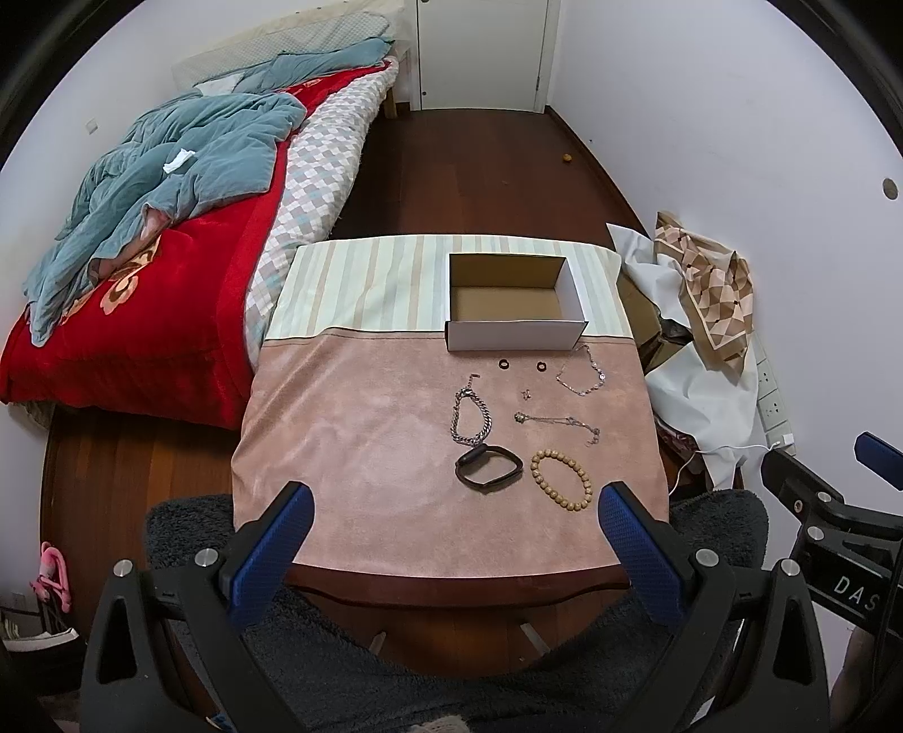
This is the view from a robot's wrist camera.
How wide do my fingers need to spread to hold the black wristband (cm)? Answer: 6.7
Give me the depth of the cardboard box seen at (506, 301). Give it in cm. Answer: 51.2
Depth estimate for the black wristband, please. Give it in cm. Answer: 40.0
